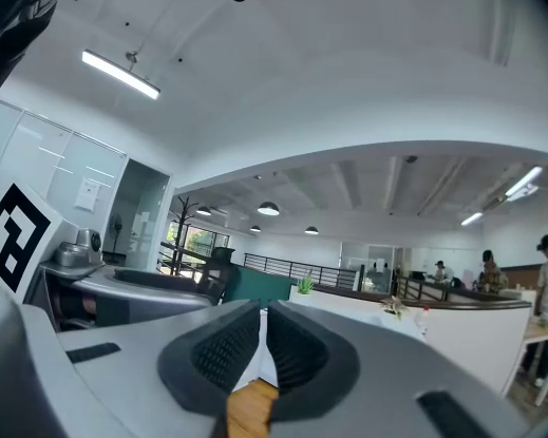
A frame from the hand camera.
Q: How far away does the spot at (293, 144) sit from the point where this was shot? Use cm. Roughly is fine. Number only.
A: 159
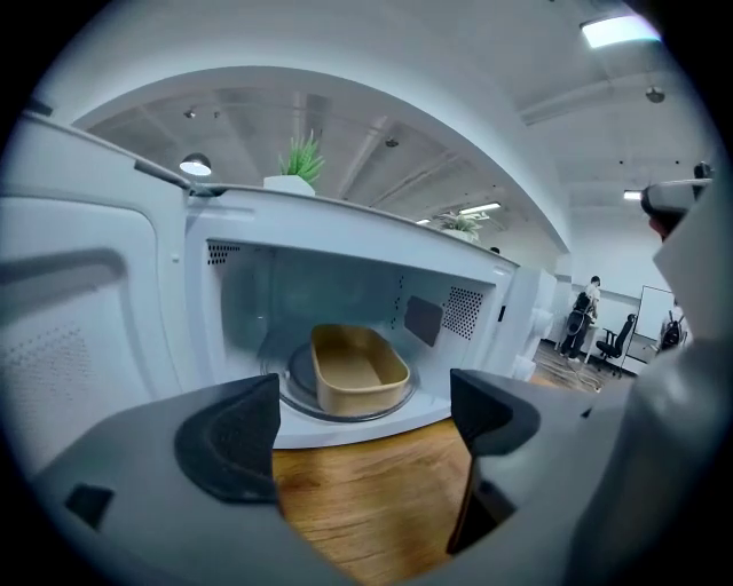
Q: How far away does the spot at (401, 240) sit from the point where this was shot? Use cm. Roughly is fine. Number only.
A: 12
